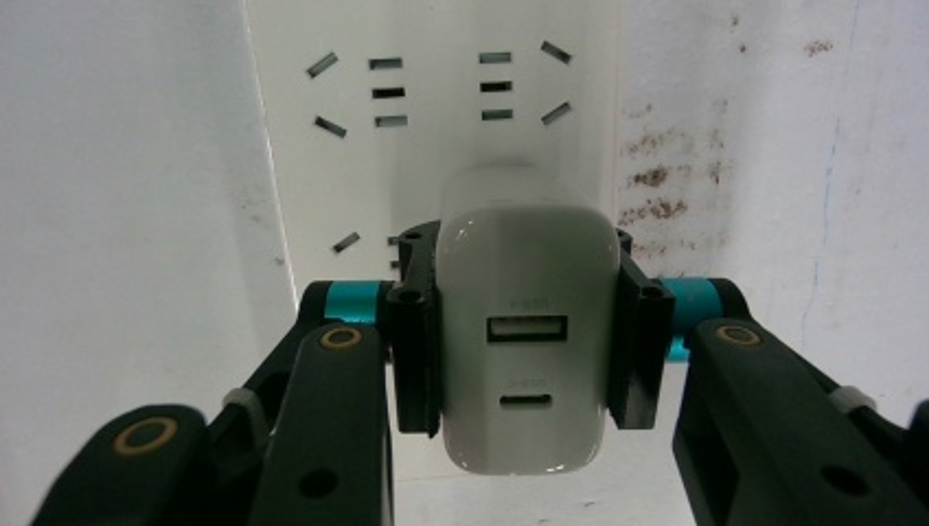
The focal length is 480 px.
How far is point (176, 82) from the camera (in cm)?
13.1
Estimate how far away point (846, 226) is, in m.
0.158
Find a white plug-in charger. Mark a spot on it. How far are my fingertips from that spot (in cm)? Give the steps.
Where the fingertips would meet: pixel (501, 299), depth ≈ 11.2 cm
White plug-in charger: pixel (526, 250), depth ≈ 8.0 cm
Ahead = object depth − fingertip depth = 8.0 − 11.2 = -3.2 cm
Right of the fingertips ≈ 0.2 cm
Down from the fingertips ≈ -1.0 cm
Straight-line distance = √(ahead² + right² + down²) = √((-3.2)² + 0.2² + (-1.0)²) = 3.4 cm
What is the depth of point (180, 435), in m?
0.056
